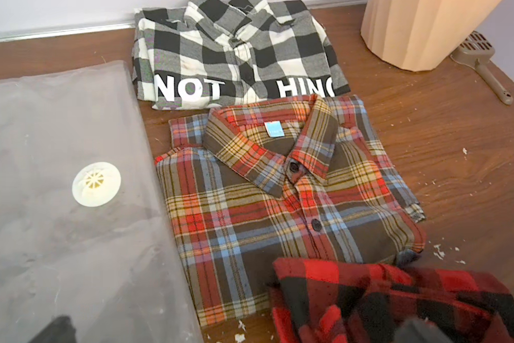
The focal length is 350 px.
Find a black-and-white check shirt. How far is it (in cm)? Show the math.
Location: (244, 51)
Opposite edges: (133, 56), (327, 38)
Apparent span = √((327 - 133)² + (56 - 38)²) = 195 px
Actual span ≈ 29.7 cm
Depth = focal length · actual span / apparent span = 350 · 29.7 / 195 = 53.3 cm
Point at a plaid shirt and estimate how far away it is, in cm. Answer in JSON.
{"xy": [268, 194], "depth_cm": 38.9}
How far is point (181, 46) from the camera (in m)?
0.492
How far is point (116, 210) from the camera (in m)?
0.383
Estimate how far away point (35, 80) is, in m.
0.452
